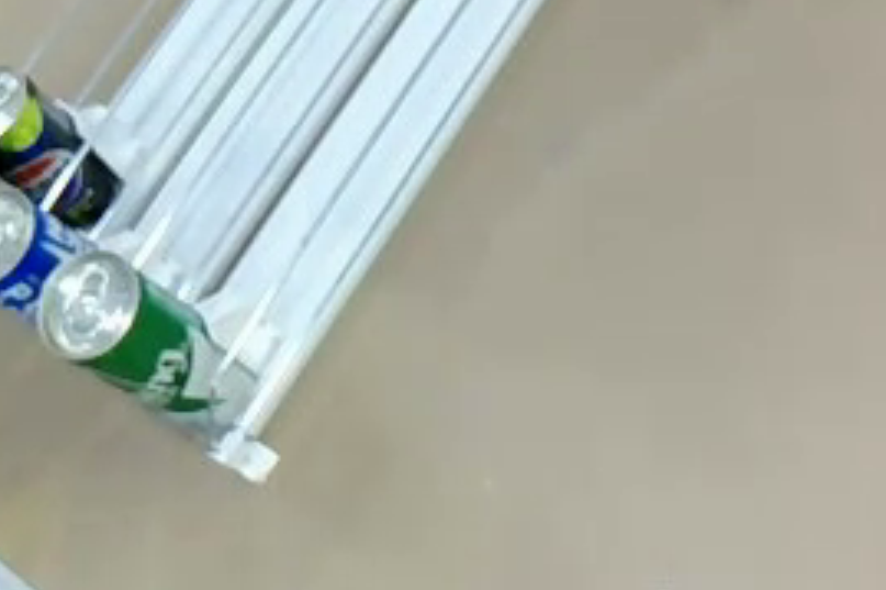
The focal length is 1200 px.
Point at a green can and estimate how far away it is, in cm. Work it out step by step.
Position in the image: (110, 321)
Edge pixels: (110, 378), (159, 288)
Apparent size = √((159 - 110)² + (378 - 288)²) = 102 px
Real size ≈ 4.5 cm
Depth = focal length × real size / apparent size = 1200 × 4.5 / 102 = 52.9 cm
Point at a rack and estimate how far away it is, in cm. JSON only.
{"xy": [284, 84], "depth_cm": 69.6}
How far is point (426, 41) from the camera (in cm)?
67.2
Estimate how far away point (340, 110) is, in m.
0.675
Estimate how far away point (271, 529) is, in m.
0.603
